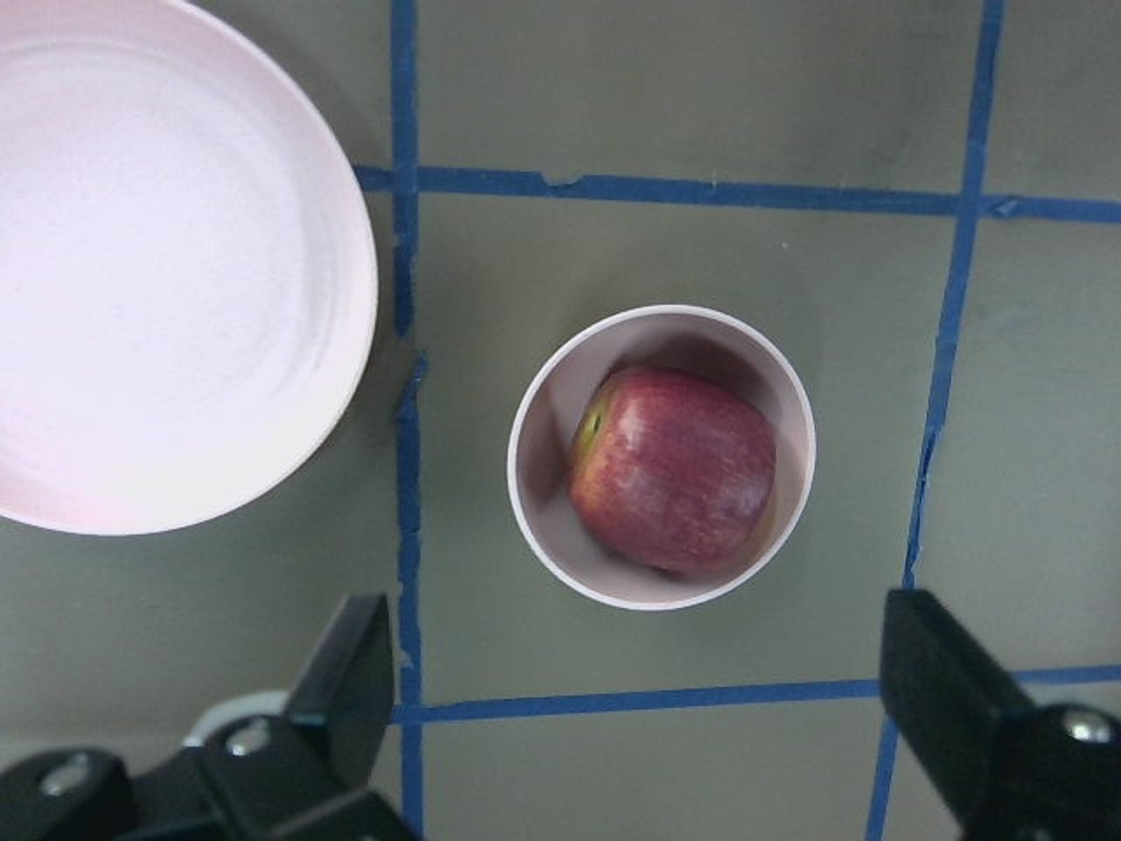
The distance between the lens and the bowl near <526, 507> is 31.0 centimetres.
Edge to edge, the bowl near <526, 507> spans 12.0 centimetres.
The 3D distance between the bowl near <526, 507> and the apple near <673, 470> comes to 5.8 centimetres.
